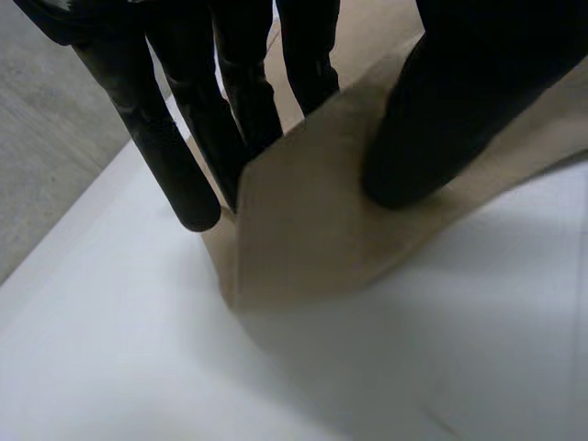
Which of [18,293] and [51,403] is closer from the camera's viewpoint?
[51,403]

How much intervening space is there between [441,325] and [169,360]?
0.354 feet

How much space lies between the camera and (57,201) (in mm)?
476

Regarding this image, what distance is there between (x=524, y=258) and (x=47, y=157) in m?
0.545

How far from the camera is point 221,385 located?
122 mm

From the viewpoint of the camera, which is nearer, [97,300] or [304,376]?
[304,376]

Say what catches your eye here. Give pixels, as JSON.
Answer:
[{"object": "cloth", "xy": [312, 231]}]

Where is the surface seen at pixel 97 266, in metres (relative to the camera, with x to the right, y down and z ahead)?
(-0.145, 0.032, 0.263)

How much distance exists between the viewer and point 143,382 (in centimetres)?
14.6

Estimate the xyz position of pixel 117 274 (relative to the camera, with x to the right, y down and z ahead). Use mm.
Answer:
(-115, 33, 233)

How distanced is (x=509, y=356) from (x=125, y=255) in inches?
9.16

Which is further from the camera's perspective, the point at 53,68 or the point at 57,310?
the point at 53,68

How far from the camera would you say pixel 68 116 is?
485mm

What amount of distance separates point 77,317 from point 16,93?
1.226 feet

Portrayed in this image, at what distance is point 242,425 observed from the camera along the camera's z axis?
0.107 meters

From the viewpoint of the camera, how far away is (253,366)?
0.391 ft

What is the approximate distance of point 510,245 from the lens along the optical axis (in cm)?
9.7

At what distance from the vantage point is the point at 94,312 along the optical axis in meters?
0.217
